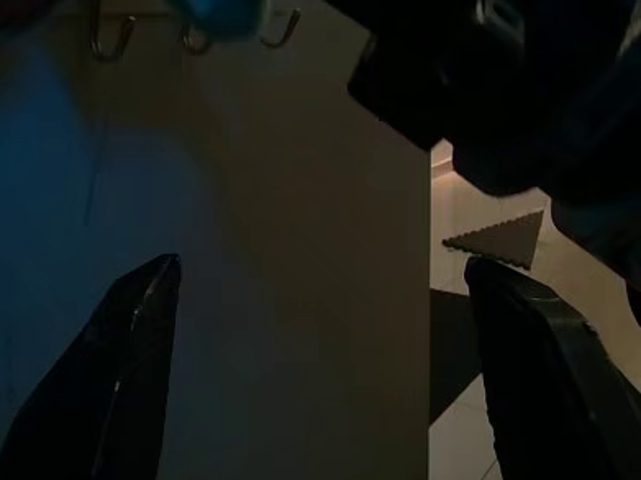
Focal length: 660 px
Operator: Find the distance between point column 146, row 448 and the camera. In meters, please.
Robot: 0.086 m
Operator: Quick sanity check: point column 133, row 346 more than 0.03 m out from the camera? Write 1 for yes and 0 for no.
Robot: 1
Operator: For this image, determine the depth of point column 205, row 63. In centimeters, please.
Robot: 24.0 cm
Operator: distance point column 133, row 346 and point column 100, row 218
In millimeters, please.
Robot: 155 mm
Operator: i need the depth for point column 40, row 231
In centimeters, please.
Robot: 21.1 cm
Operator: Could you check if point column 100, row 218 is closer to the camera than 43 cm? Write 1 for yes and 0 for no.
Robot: 1
